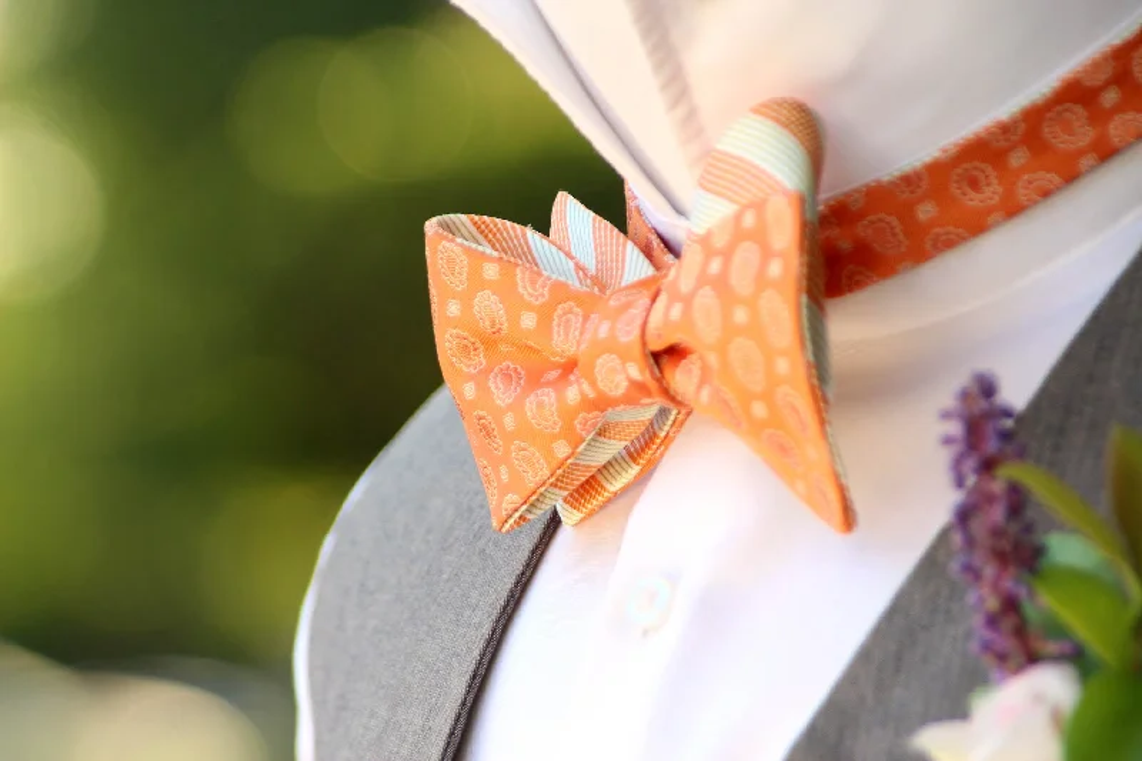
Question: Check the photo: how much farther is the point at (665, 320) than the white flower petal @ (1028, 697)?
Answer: 191 millimeters

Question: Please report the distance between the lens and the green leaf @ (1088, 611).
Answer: 408 millimeters

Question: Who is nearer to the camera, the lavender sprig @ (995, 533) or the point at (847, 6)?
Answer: the lavender sprig @ (995, 533)

